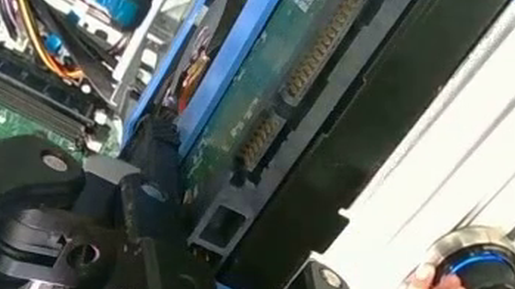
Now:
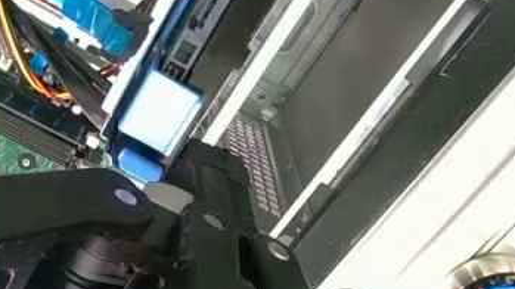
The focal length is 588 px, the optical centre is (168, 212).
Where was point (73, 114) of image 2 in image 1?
[82, 92]
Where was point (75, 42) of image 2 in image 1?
[85, 26]
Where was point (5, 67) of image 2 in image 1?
[21, 48]
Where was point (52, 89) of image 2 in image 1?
[64, 68]
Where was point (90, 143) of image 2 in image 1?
[99, 120]
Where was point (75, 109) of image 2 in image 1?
[85, 88]
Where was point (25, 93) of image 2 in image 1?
[39, 73]
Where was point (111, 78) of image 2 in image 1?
[118, 57]
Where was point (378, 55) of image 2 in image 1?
hidden
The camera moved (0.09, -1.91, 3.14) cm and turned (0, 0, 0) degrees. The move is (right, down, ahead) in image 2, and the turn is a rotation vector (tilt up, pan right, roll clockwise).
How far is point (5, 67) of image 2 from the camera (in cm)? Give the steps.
Same point in image 1: (21, 48)
Lens distortion: small
With the camera's turn undone = (21, 48) rotated by (0, 0, 0) degrees = (21, 48)
Disparity in y = 48 - 67 = -19 px
Pixels from centre = 48 - 212 = -164 px
Depth = (focal length * move down - pixels from centre * move ahead) / disparity = (588 * (-1.91) - (-164) * 3.14) / (-19) = (-1123.08 - (-514.96)) / (-19) = -608.12 / (-19) = 32.0 cm
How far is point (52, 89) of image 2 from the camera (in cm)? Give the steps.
Same point in image 1: (64, 68)
Lens distortion: small
With the camera's turn undone = (64, 68) rotated by (0, 0, 0) degrees = (64, 68)
Disparity in y = 68 - 89 = -21 px
Pixels from centre = 68 - 212 = -144 px
Depth = (focal length * move down - pixels from centre * move ahead) / disparity = (588 * (-1.91) - (-144) * 3.14) / (-21) = (-1123.08 - (-452.16)) / (-21) = -670.92 / (-21) = 31.9 cm
